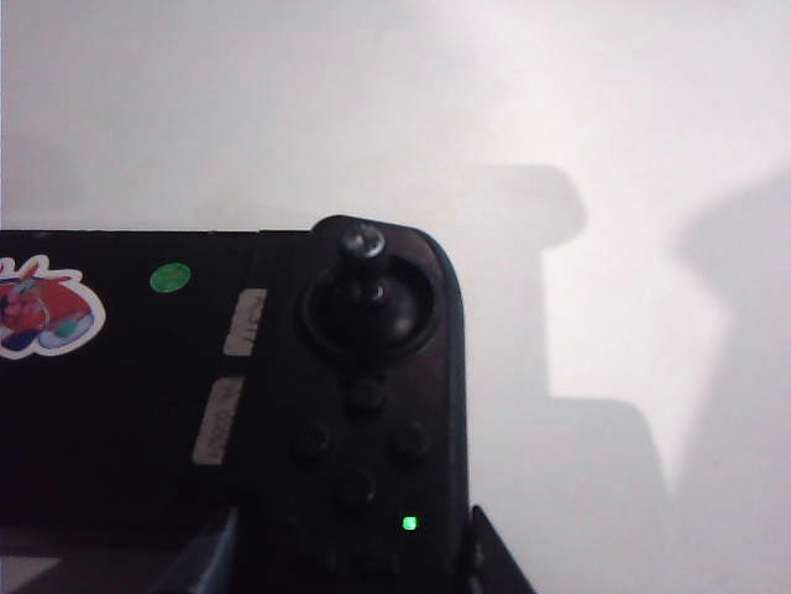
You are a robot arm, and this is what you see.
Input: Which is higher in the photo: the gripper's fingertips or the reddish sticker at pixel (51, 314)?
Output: The reddish sticker at pixel (51, 314).
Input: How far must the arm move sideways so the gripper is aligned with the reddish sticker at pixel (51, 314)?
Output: Left by 7.8 centimetres.
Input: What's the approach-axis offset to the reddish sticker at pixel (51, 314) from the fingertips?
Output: 5.1 centimetres.
